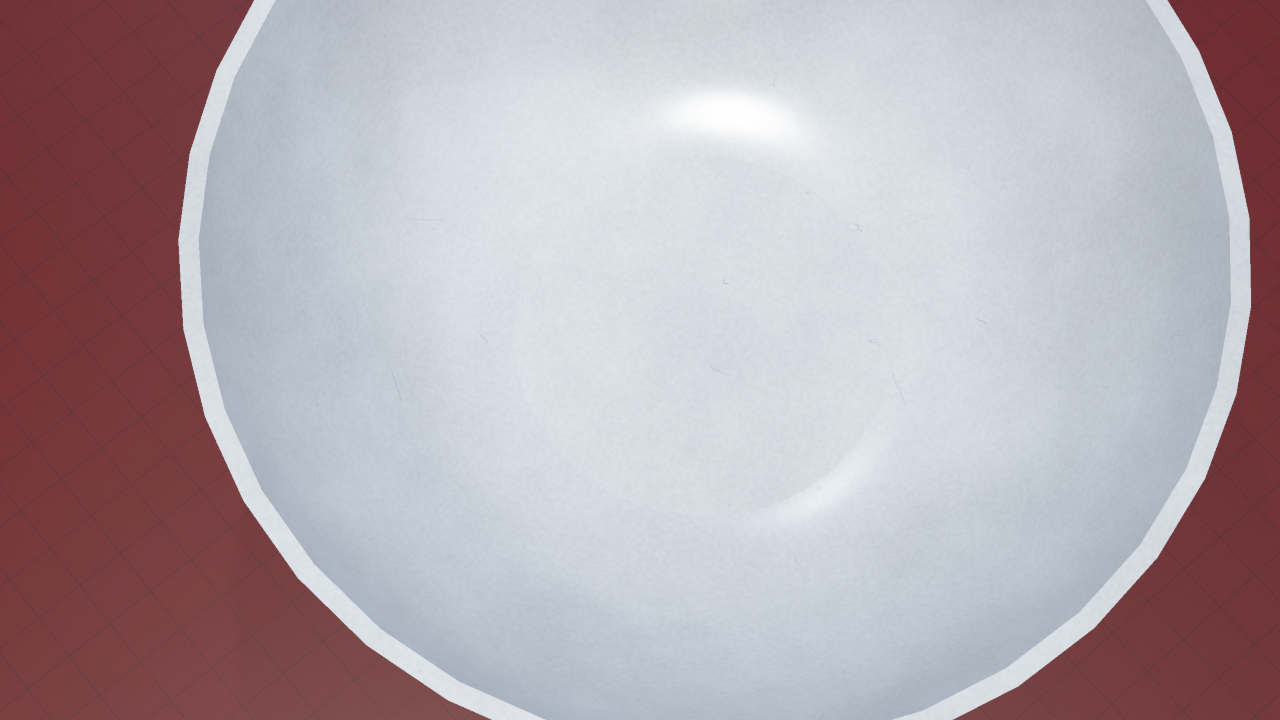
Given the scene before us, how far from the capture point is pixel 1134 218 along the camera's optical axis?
35.2 centimetres

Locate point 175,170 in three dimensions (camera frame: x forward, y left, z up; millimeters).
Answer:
(389, 82, 34)

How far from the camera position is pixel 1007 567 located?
1.121 feet

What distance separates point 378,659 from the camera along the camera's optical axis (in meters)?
0.364

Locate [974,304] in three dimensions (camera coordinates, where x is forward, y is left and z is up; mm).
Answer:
(375, -57, 9)

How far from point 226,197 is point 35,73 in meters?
0.078

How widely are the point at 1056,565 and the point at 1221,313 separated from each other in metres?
0.045

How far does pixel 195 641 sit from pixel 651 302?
0.096 metres

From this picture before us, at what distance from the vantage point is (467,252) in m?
0.379

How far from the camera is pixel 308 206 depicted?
35.6 centimetres

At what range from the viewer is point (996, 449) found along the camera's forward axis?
36.2 cm

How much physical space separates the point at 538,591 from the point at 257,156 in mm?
82

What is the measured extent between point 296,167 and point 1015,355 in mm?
123

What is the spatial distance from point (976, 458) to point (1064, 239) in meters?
0.039

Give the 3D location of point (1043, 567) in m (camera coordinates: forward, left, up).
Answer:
(0.335, -0.062, -0.032)

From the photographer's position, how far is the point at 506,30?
14.79 inches

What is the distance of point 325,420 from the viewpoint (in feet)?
1.141

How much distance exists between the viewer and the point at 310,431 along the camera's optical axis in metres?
0.344
